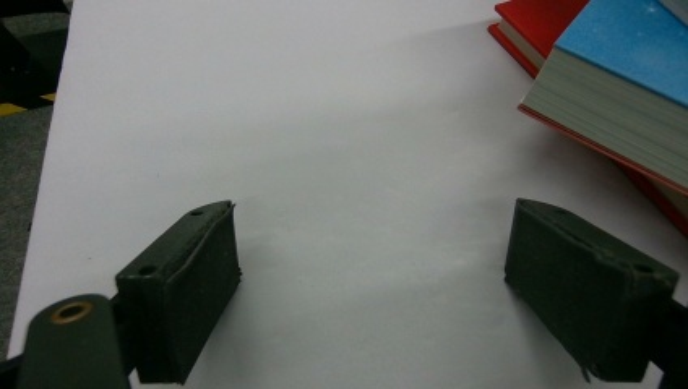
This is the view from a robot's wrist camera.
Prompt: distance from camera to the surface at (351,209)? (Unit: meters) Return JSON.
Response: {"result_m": 0.112}

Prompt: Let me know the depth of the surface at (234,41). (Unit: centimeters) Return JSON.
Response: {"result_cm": 15.3}

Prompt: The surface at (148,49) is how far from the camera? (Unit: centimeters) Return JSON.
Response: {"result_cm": 15.1}

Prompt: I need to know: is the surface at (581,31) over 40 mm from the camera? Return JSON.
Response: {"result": true}

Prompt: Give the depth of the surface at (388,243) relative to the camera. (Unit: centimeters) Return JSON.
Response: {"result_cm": 10.7}

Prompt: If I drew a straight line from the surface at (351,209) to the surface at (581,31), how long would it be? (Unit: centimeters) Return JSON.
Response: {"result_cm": 7.5}

